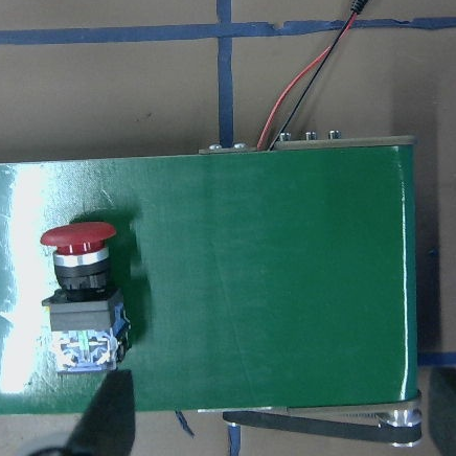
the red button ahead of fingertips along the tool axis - 113mm
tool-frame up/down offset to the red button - Up: 27mm
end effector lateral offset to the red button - Left: 104mm
